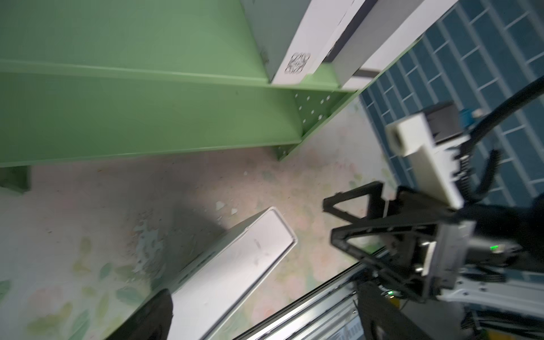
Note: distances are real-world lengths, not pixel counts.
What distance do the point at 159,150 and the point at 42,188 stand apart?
0.760ft

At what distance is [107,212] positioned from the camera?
1.172 ft

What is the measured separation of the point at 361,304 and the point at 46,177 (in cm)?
50.3

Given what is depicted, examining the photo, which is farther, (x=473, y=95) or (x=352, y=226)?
(x=473, y=95)

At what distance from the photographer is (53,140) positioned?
25.5 centimetres

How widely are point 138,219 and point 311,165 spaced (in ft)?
1.459

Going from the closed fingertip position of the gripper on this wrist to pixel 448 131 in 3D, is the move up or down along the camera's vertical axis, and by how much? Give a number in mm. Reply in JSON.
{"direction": "up", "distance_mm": 93}

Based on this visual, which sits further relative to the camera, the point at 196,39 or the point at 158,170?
the point at 158,170

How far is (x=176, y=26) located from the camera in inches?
7.37

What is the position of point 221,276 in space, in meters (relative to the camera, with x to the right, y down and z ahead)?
(-0.037, 0.073, 0.166)

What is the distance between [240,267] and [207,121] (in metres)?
0.256

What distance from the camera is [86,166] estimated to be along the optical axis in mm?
364

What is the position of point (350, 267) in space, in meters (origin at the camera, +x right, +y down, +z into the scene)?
(0.242, 0.216, 0.541)

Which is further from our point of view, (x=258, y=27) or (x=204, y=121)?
(x=204, y=121)

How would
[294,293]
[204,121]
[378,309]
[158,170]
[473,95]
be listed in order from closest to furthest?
[378,309], [204,121], [158,170], [294,293], [473,95]

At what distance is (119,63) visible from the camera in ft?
0.525

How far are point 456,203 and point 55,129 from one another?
1.546 ft

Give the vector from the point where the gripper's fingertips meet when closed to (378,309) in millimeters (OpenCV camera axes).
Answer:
(46, -4, -18)

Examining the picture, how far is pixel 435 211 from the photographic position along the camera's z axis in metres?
0.161

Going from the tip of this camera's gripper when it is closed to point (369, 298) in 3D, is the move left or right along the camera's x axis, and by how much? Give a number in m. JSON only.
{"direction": "right", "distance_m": 0.046}

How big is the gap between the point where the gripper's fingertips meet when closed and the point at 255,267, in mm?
87

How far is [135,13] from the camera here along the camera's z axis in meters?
0.176

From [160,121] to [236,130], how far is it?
0.126 meters

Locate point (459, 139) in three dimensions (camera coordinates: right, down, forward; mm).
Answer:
(162, -36, 159)

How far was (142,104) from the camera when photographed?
0.308 m

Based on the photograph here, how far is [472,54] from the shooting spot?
0.505 m

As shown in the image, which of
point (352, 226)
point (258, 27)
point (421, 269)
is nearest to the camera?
point (421, 269)
